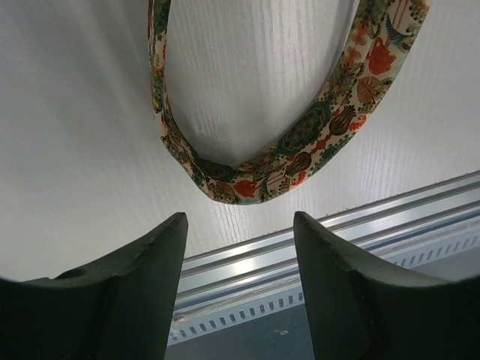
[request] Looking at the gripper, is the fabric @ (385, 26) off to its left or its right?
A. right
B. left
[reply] A. right
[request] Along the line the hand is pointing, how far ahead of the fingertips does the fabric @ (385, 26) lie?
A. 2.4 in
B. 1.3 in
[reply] A. 2.4 in
